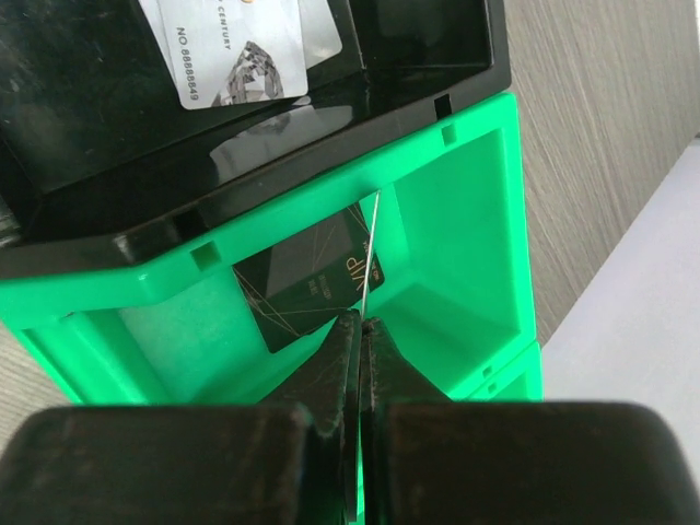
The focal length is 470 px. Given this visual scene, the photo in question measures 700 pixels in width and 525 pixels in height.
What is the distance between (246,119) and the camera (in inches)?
7.63

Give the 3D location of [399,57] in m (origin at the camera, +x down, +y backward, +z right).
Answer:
(-0.086, -0.197, 0.021)

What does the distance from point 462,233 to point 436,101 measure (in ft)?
0.260

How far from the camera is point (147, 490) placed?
0.100ft

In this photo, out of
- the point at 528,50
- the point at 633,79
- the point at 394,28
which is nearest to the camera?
the point at 394,28

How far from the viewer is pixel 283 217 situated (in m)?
0.135

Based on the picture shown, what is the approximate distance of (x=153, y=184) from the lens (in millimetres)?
147

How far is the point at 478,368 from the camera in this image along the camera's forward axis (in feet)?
0.692

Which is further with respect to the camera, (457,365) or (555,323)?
(555,323)

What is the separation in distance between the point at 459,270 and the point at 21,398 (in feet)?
0.634

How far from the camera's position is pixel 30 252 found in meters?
0.126

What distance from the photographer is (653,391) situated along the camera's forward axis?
34.3 cm

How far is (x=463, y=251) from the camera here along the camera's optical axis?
224 mm

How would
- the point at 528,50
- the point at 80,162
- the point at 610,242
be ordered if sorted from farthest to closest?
the point at 610,242 > the point at 528,50 > the point at 80,162

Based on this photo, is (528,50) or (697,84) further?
(697,84)

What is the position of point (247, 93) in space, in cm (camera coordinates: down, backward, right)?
(-6.8, -19.2, -4.1)

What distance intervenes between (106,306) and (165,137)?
8.1cm

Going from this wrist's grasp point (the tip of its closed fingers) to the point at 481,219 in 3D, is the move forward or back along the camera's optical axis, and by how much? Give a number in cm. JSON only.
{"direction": "forward", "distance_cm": 5.4}

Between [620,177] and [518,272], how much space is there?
0.237 m

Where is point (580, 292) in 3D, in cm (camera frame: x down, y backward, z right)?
(2.6, -39.3, 19.6)

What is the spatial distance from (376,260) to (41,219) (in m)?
0.154

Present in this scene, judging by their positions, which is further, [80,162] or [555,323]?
[555,323]

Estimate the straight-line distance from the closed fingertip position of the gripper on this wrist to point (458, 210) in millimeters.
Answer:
89

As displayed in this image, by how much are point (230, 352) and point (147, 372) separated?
0.042 metres

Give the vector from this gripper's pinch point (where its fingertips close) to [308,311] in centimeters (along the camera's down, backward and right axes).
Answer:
(0.5, -9.1, -2.4)

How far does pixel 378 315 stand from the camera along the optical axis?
258mm

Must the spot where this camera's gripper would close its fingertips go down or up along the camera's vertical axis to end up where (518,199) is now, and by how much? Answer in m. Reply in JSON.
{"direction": "up", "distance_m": 0.045}
